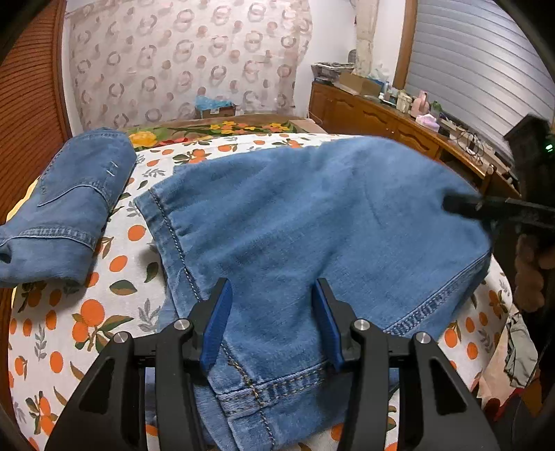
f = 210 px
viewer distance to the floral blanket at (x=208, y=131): 106 cm
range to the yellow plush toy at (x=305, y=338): Not visible
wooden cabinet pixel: (x=382, y=121)
